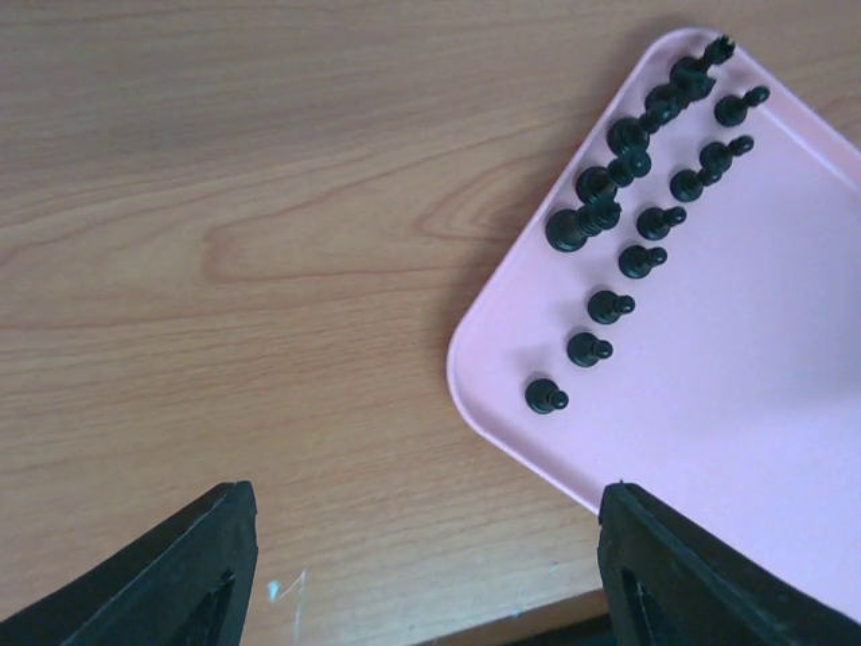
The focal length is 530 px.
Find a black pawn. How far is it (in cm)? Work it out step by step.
Location: (587, 349)
Edge pixels: (580, 332), (596, 362)
Apparent size = √((596 - 580)² + (362 - 332)²) = 34 px
True size ≈ 1.5 cm
Depth = focal length × true size / apparent size = 530 × 1.5 / 34 = 23.4 cm
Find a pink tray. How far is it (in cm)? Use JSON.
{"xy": [721, 407], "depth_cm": 25.3}
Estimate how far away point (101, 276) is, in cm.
21.0
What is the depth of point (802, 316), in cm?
26.3
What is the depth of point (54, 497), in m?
0.20
